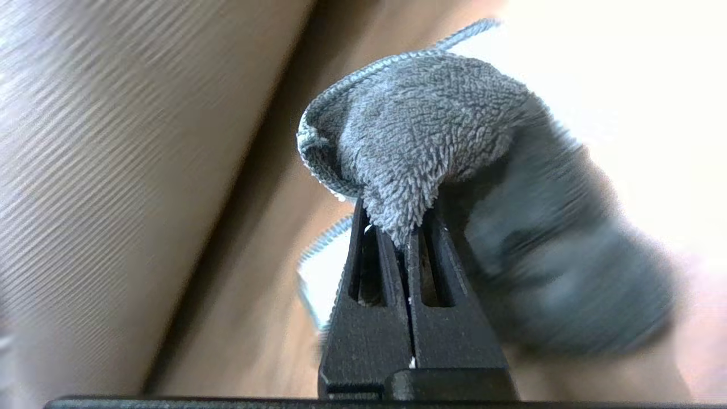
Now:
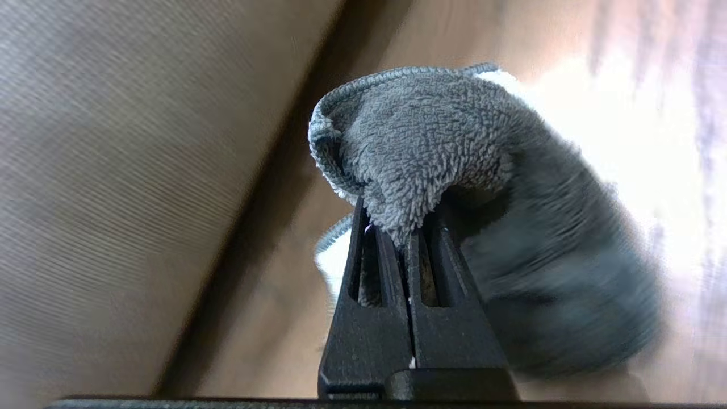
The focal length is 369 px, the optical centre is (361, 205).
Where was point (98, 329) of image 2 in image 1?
[155, 66]
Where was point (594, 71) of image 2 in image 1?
out of view
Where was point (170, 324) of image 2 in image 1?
[234, 89]
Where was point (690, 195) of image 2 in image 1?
out of view
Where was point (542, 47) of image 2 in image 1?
out of view
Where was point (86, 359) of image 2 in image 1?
[145, 107]
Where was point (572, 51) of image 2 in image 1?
out of view
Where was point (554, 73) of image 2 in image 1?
out of view
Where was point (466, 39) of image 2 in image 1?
out of view
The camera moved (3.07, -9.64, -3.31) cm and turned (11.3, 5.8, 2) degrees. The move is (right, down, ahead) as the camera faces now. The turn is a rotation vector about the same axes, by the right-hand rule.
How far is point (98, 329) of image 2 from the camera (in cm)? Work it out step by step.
Match in image 1: (155, 66)
Lens distortion: small
Corrected for the turn = (155, 66) rotated by (-11.3, -5.8, -2) degrees = (112, 146)
Disparity in y = 146 - 329 = -183 px
Pixels from centre = 146 - 205 = -59 px
Depth = (focal length * move down - pixels from centre * move ahead) / disparity = (369 * (-9.64) - (-59) * (-3.31)) / (-183) = (-3557.16 - 195.29) / (-183) = -3752.45 / (-183) = 20.5 cm
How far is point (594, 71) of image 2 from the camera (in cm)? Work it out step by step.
Match in image 1: out of view, so can't triangulate
Depth by eye: about 13.2 cm
